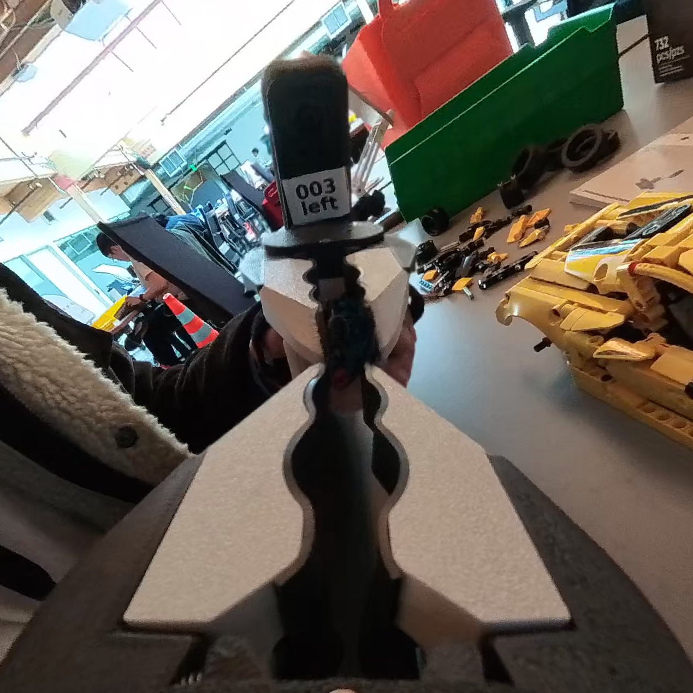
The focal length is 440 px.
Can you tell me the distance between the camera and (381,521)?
0.075m

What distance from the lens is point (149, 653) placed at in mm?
54

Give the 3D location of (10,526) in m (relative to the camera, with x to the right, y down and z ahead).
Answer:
(-0.202, 0.110, 0.251)

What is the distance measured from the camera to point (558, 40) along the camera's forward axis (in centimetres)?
69.2

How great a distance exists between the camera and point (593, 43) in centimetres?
54.2

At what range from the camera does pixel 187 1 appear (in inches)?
218.35

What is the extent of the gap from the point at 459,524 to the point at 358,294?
0.133m

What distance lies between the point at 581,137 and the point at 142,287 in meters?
3.560

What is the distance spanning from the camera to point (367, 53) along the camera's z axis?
3.559 ft

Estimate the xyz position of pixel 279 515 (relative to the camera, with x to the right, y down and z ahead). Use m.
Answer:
(-0.012, 0.031, 0.077)

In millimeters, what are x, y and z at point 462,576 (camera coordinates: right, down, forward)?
(18, 37, 64)

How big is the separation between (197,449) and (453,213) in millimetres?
467

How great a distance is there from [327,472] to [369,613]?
0.112 m

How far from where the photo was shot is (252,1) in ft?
18.524

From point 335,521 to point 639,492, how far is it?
157 millimetres

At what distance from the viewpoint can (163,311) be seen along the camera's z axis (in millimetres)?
3687

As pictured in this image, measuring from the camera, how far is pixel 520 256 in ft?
1.402
